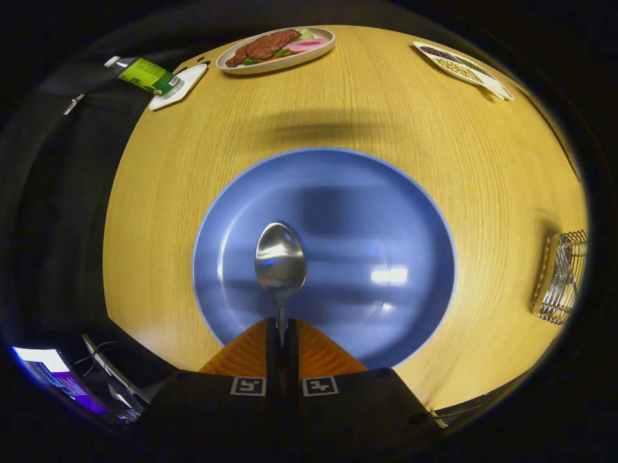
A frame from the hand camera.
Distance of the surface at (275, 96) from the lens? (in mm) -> Looks like 208 mm.
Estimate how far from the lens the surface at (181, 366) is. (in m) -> Depth: 0.206 m.
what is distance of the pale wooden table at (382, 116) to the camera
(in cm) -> Depth: 17.3 cm.
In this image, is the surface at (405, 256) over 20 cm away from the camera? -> nope
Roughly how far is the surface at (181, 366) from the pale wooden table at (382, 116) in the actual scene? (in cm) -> roughly 44.8 cm
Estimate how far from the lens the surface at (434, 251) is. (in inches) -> It's roughly 5.2 in from the lens.
